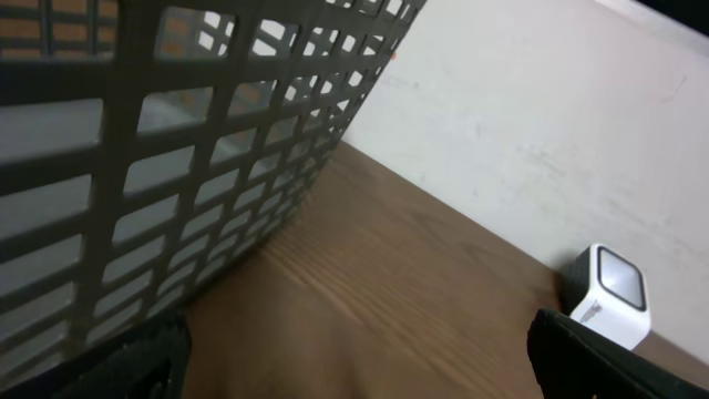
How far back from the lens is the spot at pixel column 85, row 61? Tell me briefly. Estimated at 0.073 meters.
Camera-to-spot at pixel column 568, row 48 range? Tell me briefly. 0.483 meters, roughly.
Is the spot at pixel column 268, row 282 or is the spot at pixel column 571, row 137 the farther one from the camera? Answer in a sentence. It would be the spot at pixel column 571, row 137.
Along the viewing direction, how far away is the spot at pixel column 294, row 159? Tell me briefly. Estimated at 0.223 meters.
